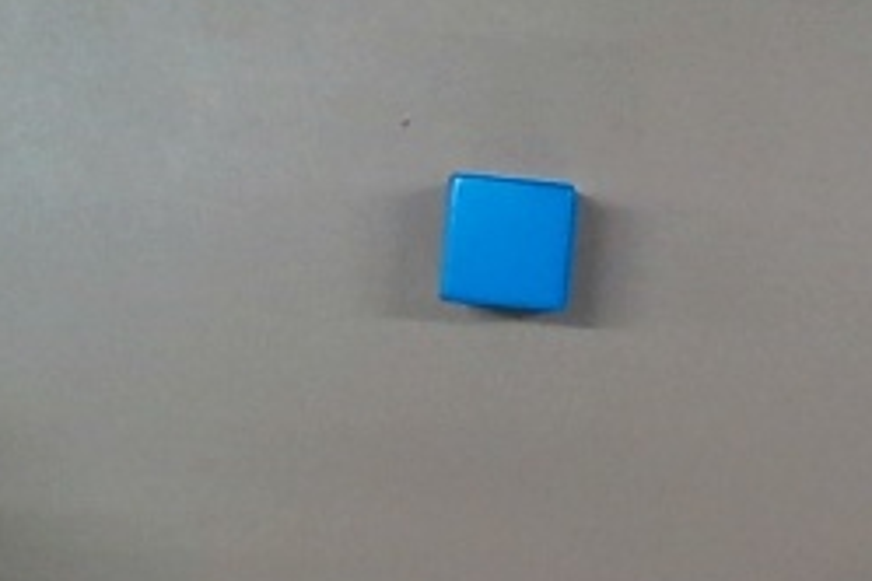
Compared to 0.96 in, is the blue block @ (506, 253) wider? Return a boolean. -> True
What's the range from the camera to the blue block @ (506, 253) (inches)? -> Relative to the camera, the blue block @ (506, 253) sits at a depth of 21 in.
